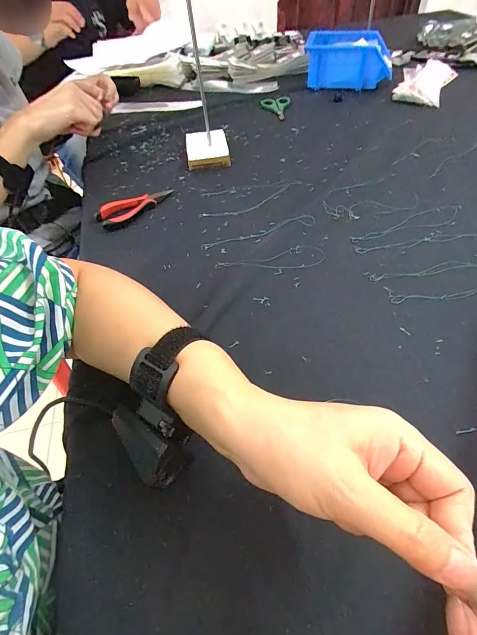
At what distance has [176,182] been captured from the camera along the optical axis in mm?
534

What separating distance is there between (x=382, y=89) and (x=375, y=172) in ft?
1.135

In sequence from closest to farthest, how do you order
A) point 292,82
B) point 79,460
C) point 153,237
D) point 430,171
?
point 79,460 → point 153,237 → point 430,171 → point 292,82

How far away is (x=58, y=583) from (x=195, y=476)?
0.138m

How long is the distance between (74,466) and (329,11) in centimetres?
234.7

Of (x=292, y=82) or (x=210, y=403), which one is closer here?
(x=210, y=403)

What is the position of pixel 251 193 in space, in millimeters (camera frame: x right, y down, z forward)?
(20, -186, 500)

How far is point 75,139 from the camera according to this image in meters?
1.025

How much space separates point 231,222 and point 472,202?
0.328 metres

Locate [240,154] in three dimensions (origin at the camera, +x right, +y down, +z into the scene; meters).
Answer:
(0.004, -0.287, 0.586)

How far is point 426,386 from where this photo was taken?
0.975 ft

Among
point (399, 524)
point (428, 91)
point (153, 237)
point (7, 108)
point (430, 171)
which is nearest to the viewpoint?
point (399, 524)

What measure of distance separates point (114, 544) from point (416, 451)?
280 mm

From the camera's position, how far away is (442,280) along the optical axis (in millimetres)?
372

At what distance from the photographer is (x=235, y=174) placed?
0.537 meters

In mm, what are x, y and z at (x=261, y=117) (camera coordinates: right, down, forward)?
(46, -395, 659)

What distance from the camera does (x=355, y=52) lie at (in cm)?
69.7

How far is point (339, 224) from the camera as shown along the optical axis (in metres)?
0.444

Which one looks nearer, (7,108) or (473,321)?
(473,321)

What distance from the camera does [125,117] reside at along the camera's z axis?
0.732 metres

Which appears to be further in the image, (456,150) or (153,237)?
(456,150)

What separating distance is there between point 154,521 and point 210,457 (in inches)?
3.08

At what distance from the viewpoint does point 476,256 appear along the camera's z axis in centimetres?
39.0
